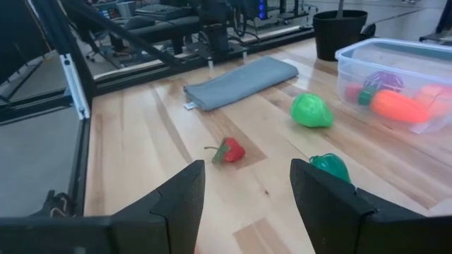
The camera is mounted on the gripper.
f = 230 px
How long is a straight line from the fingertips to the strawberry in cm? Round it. 18cm
